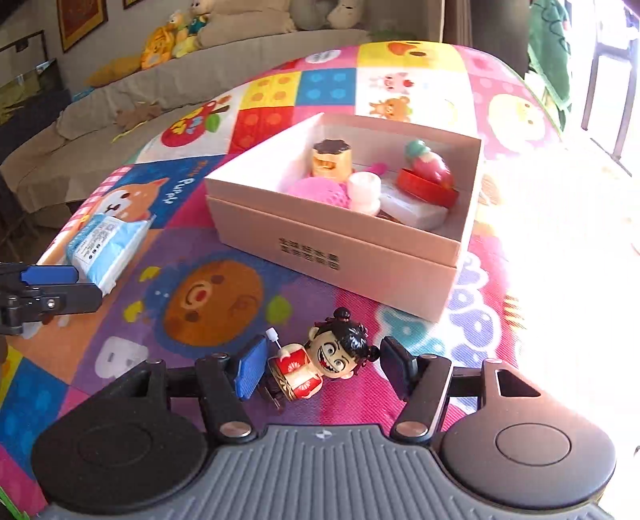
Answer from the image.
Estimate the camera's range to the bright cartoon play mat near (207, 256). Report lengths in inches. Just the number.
10.1
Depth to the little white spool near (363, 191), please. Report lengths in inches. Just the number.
9.2
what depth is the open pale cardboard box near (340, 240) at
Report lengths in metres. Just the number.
0.186
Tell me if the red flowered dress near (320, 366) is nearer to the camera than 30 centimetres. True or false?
True.
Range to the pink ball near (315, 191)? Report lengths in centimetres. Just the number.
26.1
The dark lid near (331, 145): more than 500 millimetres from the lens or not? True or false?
False.
